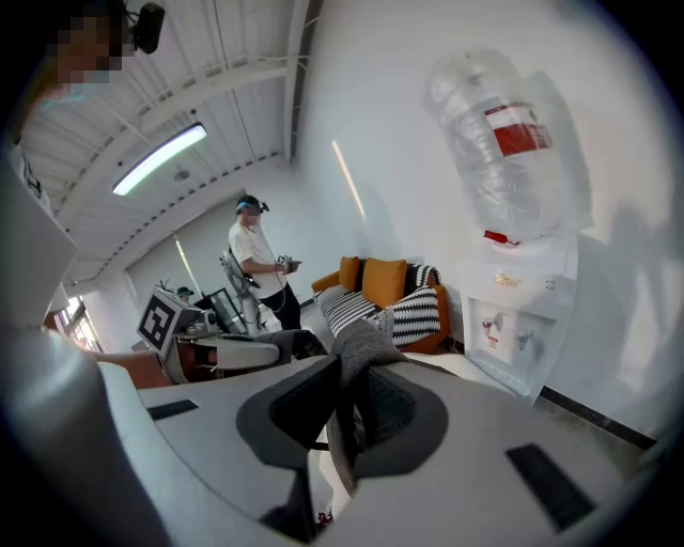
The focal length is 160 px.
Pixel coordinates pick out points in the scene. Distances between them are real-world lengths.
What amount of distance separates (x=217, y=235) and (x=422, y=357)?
350.6cm

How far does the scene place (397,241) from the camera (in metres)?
1.12

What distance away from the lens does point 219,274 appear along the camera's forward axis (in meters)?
2.59

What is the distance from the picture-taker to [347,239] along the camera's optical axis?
1926 millimetres

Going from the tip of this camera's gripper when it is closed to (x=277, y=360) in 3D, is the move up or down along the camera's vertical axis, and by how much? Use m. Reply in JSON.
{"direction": "down", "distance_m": 0.042}

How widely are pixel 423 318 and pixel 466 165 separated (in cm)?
71.0

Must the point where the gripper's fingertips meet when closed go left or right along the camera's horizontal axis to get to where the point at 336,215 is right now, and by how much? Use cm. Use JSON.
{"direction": "left", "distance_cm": 12.9}

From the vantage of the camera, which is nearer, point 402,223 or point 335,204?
point 402,223

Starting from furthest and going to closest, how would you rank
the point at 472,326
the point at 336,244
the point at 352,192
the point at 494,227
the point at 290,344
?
the point at 336,244 → the point at 352,192 → the point at 472,326 → the point at 494,227 → the point at 290,344

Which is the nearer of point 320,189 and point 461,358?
point 461,358

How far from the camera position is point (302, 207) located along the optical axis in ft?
8.83

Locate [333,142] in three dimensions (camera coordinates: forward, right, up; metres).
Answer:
(1.219, -0.120, 1.202)

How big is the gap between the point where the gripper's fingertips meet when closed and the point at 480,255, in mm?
447

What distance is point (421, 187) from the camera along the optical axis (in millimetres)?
724

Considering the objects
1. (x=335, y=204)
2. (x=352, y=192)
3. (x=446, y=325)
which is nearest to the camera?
(x=446, y=325)

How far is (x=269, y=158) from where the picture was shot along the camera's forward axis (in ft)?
7.92

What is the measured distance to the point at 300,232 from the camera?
274.5cm

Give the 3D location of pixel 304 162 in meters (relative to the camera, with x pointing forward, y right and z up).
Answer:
(2.150, -0.665, 1.729)

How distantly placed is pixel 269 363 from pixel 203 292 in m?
3.61

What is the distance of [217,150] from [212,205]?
1.08 metres

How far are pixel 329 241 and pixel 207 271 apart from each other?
2.42 m

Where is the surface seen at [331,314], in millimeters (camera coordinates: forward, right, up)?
(1476, -143, -373)

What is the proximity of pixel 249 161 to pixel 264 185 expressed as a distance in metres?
0.52

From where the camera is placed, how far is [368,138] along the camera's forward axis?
857 millimetres

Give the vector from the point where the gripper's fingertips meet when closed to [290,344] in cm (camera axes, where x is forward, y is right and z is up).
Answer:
(5.2, -5.4, -2.1)

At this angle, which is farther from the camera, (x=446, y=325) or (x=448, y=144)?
(x=446, y=325)

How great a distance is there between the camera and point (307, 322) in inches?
94.10
